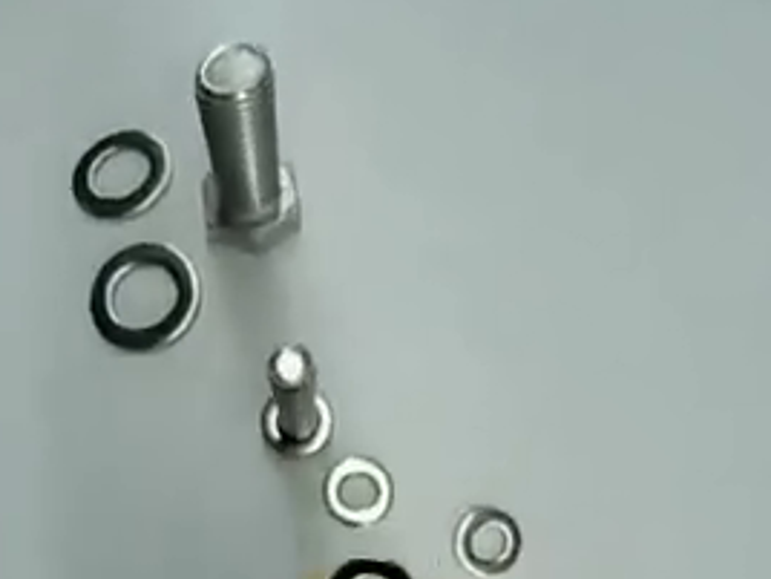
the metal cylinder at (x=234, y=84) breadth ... 0.018 m
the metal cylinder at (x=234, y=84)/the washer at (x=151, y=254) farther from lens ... the washer
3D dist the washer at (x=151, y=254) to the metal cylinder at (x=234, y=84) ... 0.076 m
